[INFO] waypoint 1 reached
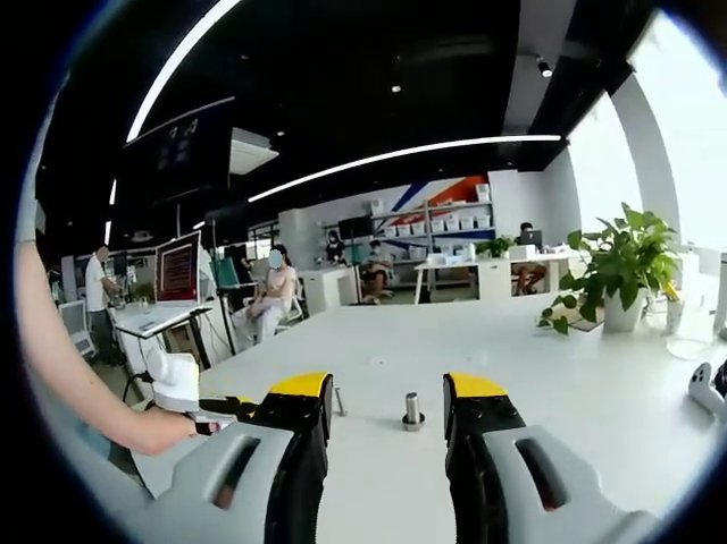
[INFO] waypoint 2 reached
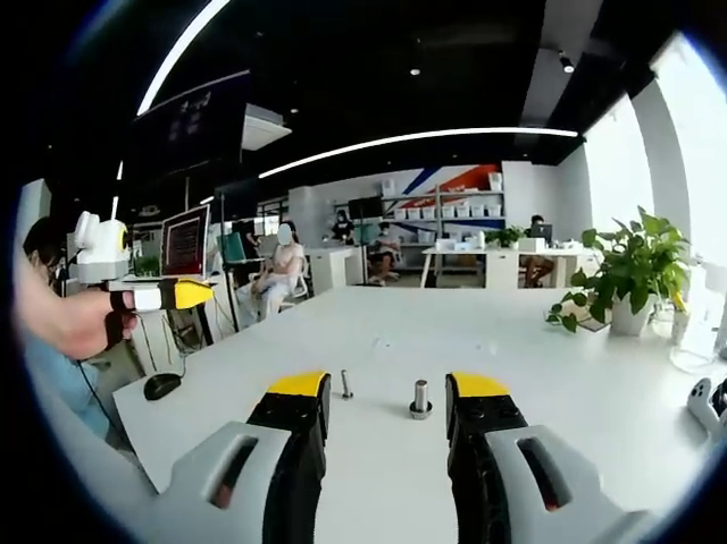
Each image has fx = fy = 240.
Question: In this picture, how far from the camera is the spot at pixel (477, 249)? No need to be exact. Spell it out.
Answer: two hundred seventy-nine centimetres

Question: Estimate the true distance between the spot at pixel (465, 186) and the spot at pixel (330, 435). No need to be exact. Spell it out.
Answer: four hundred eighty-three centimetres

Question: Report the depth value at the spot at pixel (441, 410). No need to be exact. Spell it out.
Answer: thirty-two centimetres

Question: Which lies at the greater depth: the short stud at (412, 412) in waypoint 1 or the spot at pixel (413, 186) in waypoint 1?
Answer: the spot at pixel (413, 186) in waypoint 1

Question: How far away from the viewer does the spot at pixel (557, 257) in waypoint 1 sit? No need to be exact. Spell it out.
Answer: two hundred twenty-three centimetres

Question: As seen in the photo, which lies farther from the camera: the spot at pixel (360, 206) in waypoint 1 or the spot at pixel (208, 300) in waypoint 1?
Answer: the spot at pixel (360, 206) in waypoint 1

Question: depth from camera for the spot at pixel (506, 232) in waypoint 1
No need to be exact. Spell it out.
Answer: four hundred twelve centimetres

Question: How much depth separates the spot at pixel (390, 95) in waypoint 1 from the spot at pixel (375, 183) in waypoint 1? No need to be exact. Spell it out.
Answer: two hundred forty-five centimetres

